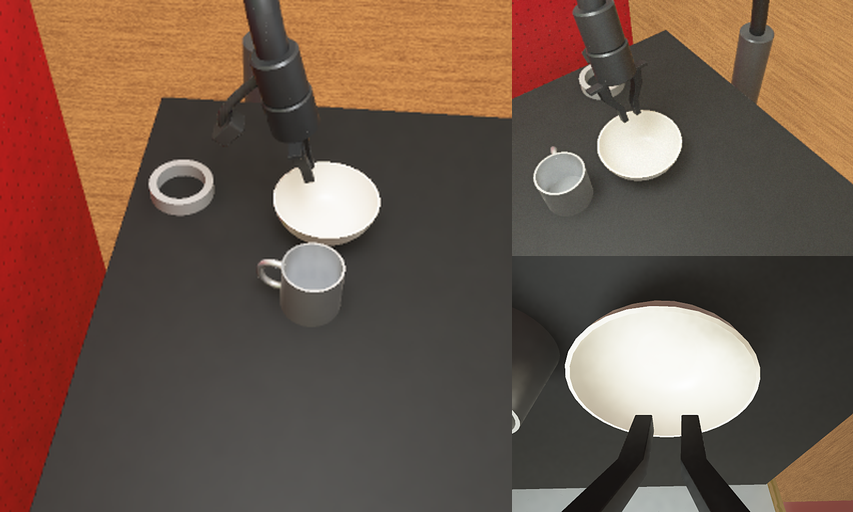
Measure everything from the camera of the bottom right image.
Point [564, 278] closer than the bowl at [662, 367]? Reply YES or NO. YES
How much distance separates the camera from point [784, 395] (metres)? about 0.260 m
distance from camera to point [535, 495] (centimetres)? about 55.4 cm
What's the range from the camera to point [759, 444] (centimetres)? about 37.1 cm
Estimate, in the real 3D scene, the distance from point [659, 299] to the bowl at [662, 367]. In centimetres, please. about 7.3 cm
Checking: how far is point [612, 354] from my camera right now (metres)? about 0.183 m
